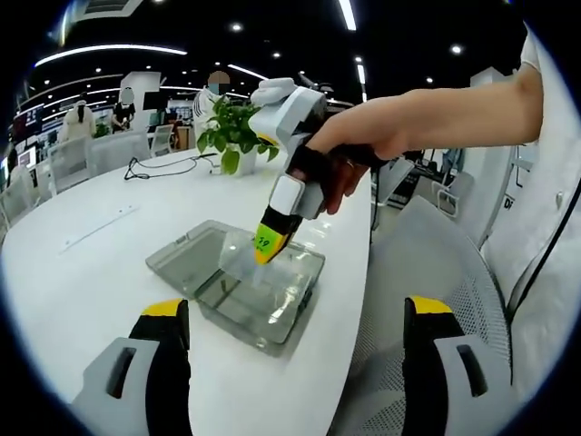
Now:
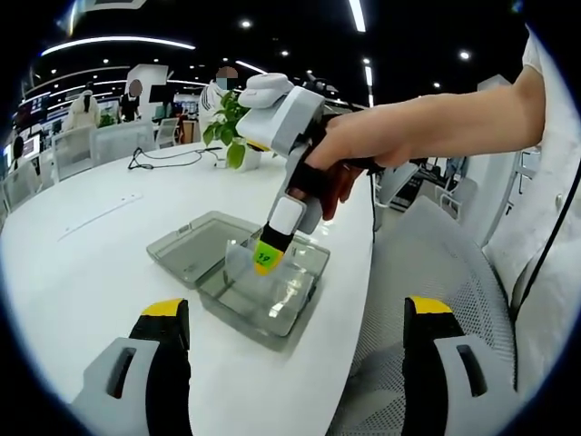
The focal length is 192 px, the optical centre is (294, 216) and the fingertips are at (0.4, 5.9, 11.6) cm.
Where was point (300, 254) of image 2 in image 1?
[297, 260]
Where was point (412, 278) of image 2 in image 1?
[409, 279]
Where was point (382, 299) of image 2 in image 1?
[379, 302]
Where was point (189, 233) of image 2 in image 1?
[186, 244]
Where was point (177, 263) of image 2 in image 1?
[176, 274]
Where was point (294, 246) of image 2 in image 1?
[290, 252]
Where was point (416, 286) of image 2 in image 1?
[413, 288]
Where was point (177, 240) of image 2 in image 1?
[175, 251]
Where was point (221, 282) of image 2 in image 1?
[219, 291]
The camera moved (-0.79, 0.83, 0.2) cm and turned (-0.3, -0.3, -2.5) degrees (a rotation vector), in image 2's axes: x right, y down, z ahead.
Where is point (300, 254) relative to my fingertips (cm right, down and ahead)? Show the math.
Match in image 1: (297, 260)
Lens distortion: small
Corrected for the turn = (297, 260) rotated by (0.3, 0.3, 2.5) degrees = (296, 259)
Shift in y = 259 - 254 = 5 px, too small to triangulate
Estimated depth ≈ 30.0 cm
Right of the camera ≈ 1.1 cm
Down from the camera ≈ 6.0 cm
From the fingertips = (right, down, depth) - fingertips = (1.1, 6.0, 30.0) - (0.4, 5.9, 11.6) = (0.7, 0.1, 18.4) cm
Between the fingers? no
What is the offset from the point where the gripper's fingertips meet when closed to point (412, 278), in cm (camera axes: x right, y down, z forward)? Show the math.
Match in image 1: (409, 279)
Lens distortion: too large to triangulate
Estimated depth ≈ 23.8 cm
Right of the camera ≈ 17.8 cm
Down from the camera ≈ 9.3 cm
From the fingertips = (right, down, depth) - fingertips = (17.8, 9.3, 23.8) - (0.4, 5.9, 11.6) = (17.4, 3.4, 12.2) cm
Between the fingers? no
